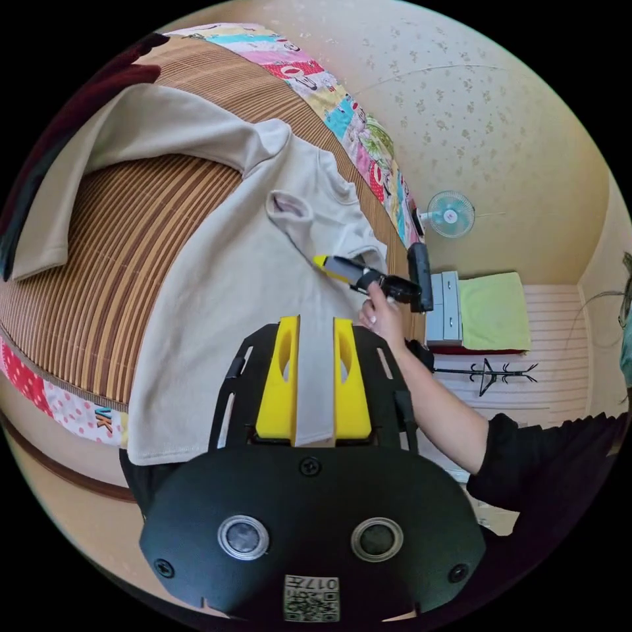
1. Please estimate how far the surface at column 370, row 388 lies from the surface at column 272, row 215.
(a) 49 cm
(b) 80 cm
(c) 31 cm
c
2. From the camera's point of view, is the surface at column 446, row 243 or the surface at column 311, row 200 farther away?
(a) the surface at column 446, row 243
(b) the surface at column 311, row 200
a
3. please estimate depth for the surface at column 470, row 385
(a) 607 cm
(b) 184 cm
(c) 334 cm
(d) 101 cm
b
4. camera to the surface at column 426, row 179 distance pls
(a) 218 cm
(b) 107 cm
b
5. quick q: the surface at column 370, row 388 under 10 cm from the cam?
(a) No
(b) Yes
b
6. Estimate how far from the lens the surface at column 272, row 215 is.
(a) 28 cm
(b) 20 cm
a
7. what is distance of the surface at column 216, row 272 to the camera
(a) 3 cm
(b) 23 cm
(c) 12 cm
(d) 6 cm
b
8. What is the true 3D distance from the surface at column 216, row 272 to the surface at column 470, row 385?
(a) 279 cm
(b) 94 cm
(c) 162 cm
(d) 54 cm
a
